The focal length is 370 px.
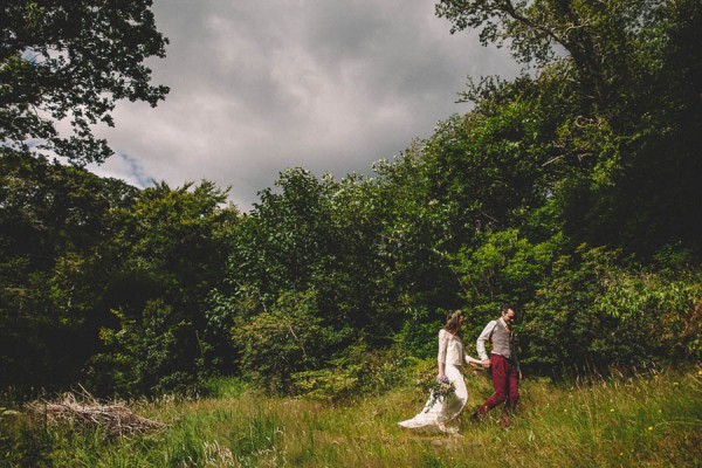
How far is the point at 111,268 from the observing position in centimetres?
1484

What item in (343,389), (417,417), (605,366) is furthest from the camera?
(343,389)

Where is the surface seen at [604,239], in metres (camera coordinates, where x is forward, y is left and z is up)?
(9.52, -6.44, -0.13)

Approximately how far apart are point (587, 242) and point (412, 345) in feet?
18.0

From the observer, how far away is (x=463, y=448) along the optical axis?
409 cm

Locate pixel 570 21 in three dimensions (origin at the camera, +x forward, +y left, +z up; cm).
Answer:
(1265, -741, 717)

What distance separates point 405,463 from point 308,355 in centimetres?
760

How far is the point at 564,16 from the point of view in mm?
12641

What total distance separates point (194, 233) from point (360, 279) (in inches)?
342

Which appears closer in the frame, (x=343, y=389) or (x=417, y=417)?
(x=417, y=417)

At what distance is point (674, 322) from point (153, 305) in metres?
13.5

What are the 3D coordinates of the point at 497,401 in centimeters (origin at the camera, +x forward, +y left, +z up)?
(550, -216, -246)

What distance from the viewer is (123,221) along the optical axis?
65.3 feet

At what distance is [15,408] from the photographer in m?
5.86

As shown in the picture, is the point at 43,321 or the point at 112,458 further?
the point at 43,321

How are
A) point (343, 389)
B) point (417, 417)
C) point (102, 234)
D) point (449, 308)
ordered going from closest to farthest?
point (417, 417)
point (343, 389)
point (449, 308)
point (102, 234)

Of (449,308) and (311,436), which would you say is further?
(449,308)

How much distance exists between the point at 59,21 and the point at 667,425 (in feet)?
38.5

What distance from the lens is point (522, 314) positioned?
8852mm

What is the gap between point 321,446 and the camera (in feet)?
15.3

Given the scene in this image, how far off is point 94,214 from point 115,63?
18.8 metres

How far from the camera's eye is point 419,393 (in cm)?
708

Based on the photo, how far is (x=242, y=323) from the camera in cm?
1248
